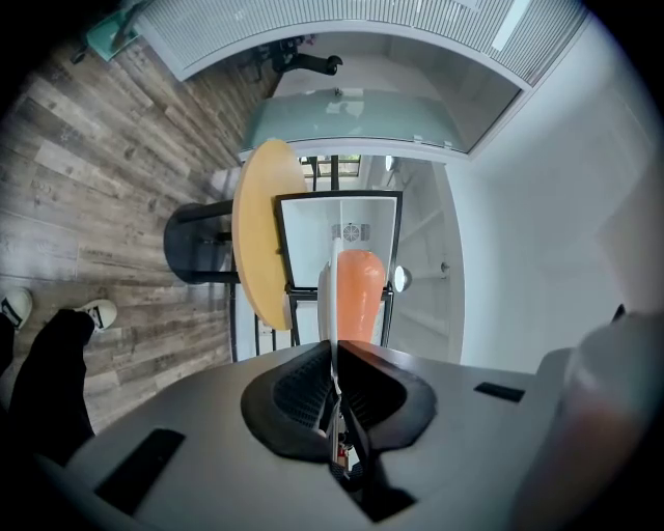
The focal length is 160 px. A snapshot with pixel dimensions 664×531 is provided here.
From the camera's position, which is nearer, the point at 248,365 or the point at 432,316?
the point at 248,365

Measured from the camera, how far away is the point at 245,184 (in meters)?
0.386

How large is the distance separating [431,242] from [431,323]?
1798 mm

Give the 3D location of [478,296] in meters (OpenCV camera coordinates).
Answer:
(1.434, 0.309, 1.207)

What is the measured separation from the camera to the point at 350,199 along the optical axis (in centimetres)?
53.5

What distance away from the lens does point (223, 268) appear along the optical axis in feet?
3.891

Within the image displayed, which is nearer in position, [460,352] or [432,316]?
[460,352]

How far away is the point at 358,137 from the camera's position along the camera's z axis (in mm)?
1216

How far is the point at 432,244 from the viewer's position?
284.6cm

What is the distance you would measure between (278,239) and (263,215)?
0.145 m

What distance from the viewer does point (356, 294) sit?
13.1 cm

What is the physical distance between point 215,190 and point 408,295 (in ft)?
12.861

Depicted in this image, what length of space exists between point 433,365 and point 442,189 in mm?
2042

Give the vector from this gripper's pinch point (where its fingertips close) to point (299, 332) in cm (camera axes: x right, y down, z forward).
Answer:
(-16.4, 25.6, 56.6)

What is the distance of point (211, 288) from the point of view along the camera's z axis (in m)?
1.036

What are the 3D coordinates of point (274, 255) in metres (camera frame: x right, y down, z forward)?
(-0.234, -0.037, 0.599)

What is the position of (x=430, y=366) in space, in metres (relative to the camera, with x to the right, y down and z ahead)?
(0.049, 0.052, 0.064)

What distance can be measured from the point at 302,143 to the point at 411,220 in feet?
8.161

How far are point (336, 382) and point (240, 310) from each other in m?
1.550

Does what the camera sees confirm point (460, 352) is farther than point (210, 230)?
Yes

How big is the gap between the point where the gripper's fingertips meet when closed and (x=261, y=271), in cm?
46.3

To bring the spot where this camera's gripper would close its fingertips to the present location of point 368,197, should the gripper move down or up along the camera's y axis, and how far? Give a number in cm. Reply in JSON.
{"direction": "up", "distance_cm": 29.3}

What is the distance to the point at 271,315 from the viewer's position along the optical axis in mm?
557

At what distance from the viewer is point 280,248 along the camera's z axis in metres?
0.640

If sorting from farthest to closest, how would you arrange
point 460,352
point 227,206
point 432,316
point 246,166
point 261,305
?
1. point 432,316
2. point 460,352
3. point 227,206
4. point 261,305
5. point 246,166

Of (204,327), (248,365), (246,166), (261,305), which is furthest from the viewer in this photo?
(204,327)

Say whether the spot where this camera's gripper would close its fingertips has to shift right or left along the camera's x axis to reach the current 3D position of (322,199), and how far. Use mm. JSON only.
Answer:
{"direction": "left", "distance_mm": 49}
